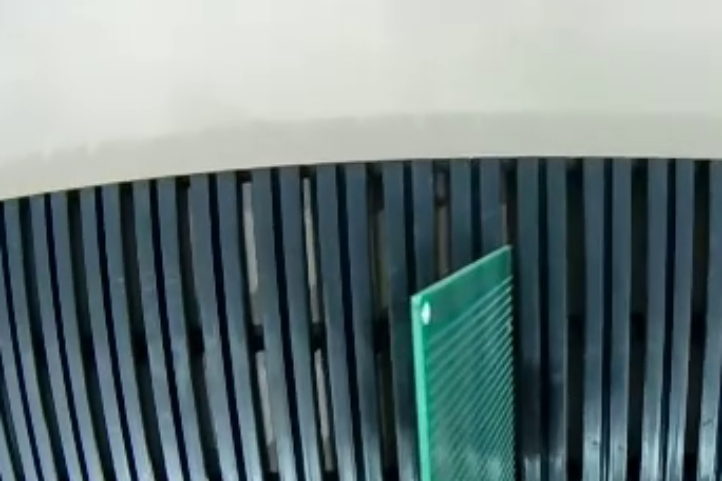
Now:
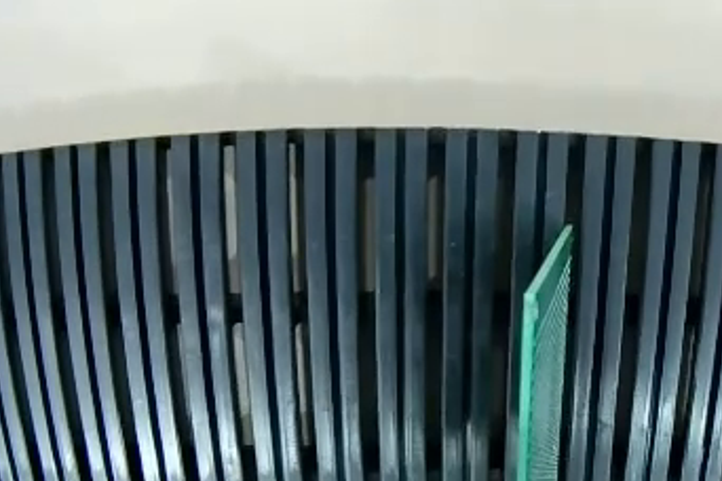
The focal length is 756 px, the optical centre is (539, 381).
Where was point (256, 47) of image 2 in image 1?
[211, 96]
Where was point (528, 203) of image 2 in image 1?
[465, 228]
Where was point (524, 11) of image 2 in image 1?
[459, 45]
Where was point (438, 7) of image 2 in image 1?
[377, 48]
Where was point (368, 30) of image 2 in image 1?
[313, 74]
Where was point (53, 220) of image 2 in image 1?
[32, 264]
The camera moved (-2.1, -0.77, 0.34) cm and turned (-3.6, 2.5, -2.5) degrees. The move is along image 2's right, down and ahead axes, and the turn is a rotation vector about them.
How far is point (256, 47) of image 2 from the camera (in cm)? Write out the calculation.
Match in image 1: (211, 96)
Lens distortion: too large to triangulate
Depth ≈ 16.7 cm
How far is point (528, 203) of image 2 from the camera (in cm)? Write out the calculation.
Match in image 1: (465, 228)
Lens distortion: small
Without the rotation = (465, 228) rotated by (3.6, -2.5, 2.5) degrees = (438, 173)
Parallax in x = 438 − 528 = -90 px
Pixels from centre = 438 − 539 = -101 px
Depth = (focal length × move right − pixels from centre × move ahead) / parallax = (756 × (-2.1) − (-101) × 0.34) / (-90) = (-1587.6 − (-34.34)) / (-90) = -1553.26 / (-90) = 17.3 cm
